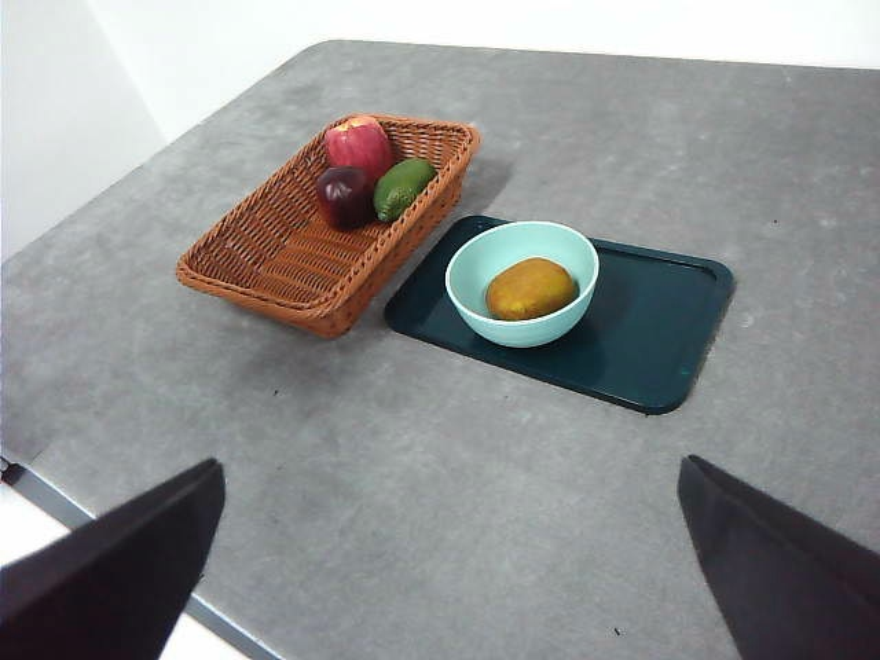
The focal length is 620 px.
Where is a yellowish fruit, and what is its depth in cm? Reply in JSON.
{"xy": [530, 289], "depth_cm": 48.7}
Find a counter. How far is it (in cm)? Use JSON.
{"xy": [413, 454], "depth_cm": 45.6}
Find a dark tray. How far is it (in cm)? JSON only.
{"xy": [660, 330], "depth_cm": 48.7}
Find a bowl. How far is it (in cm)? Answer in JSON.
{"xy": [475, 296], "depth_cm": 51.3}
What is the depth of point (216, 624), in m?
0.400
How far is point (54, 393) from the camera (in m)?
0.580
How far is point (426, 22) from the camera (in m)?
0.940
